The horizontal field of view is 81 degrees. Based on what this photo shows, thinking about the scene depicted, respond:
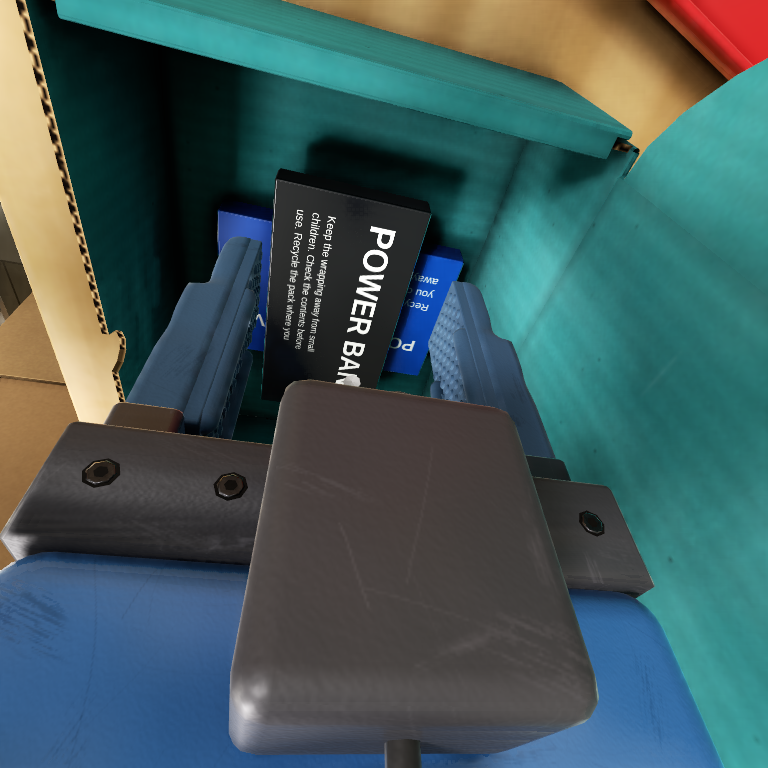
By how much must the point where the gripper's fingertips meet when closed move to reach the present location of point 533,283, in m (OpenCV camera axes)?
(0.075, -0.013, 0.037)

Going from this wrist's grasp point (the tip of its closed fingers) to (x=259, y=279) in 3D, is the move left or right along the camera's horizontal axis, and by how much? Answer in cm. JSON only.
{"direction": "left", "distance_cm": 2.9}

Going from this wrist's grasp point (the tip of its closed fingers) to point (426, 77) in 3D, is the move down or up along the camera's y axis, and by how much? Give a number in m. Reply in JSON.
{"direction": "up", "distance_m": 0.056}

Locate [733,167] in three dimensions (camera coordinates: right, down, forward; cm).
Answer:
(8.7, -5.4, 11.1)

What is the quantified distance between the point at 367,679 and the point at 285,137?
220mm

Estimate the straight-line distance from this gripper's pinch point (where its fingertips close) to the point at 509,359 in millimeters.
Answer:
60

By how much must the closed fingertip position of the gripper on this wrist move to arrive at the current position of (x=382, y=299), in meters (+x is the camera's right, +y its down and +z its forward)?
(0.010, -0.014, 0.079)

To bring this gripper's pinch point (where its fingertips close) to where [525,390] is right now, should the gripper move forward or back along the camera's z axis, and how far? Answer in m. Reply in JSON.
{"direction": "back", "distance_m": 0.038}

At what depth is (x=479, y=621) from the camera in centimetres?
4.0

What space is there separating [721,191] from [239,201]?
196 millimetres

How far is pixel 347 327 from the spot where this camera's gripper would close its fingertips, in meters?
0.09

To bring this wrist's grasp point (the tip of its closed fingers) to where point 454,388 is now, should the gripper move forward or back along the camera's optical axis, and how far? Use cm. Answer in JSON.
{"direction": "back", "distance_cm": 2.3}

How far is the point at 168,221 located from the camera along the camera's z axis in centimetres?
22.2

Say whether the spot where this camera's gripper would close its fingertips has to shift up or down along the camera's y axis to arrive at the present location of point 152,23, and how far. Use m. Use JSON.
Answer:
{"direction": "up", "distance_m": 0.063}

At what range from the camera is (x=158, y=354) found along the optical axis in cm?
9.5

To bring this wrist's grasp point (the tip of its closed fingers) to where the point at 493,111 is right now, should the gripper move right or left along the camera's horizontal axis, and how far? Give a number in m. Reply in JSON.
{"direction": "right", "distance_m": 0.043}

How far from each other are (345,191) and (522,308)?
94 millimetres

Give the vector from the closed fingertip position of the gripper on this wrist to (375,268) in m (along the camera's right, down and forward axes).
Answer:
(0.006, -0.027, 0.066)

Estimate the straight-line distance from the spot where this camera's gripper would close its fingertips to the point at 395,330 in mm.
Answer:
111

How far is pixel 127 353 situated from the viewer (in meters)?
0.21
